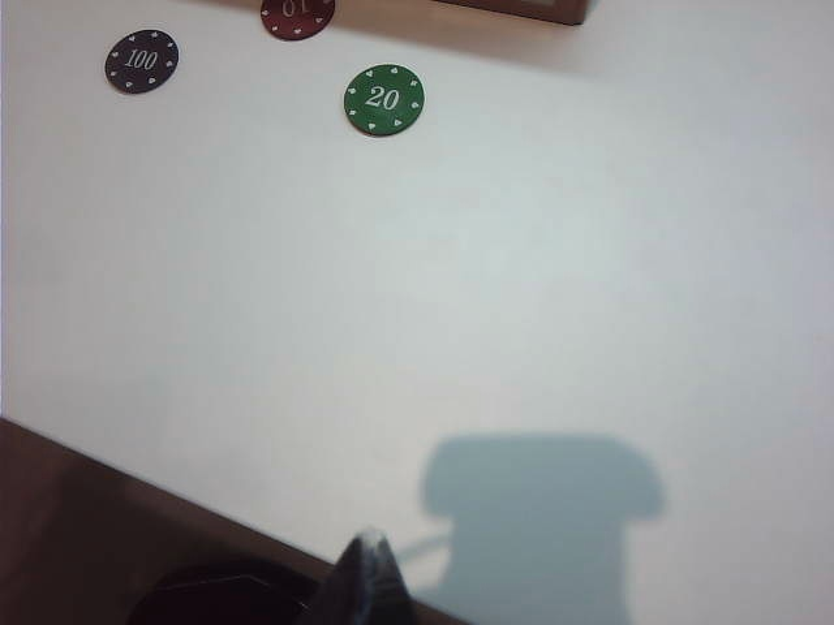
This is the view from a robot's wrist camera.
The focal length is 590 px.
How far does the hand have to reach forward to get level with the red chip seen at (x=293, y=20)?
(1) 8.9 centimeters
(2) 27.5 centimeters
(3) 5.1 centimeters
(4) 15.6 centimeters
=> (2) 27.5 centimeters
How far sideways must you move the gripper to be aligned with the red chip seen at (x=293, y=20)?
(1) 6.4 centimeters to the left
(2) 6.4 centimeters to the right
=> (1) 6.4 centimeters to the left
